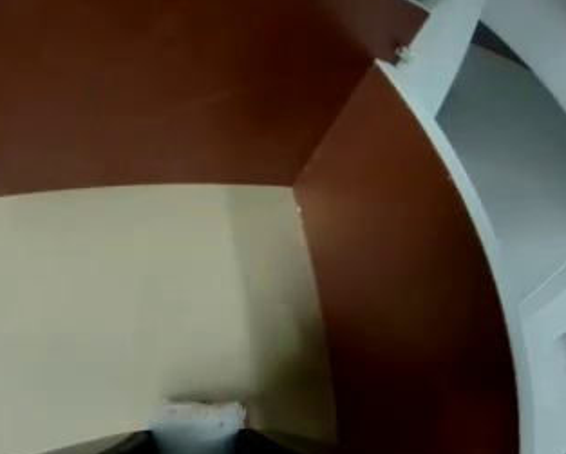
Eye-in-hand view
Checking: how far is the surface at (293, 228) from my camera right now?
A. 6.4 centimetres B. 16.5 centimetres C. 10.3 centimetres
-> B
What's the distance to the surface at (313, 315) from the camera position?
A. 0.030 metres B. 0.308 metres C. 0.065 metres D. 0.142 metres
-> D
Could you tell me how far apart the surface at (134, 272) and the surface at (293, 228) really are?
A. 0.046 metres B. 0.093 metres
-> B
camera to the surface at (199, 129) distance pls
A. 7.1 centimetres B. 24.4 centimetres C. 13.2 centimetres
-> C
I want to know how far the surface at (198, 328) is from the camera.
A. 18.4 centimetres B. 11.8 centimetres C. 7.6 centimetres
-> B
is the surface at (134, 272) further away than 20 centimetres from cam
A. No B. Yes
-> A
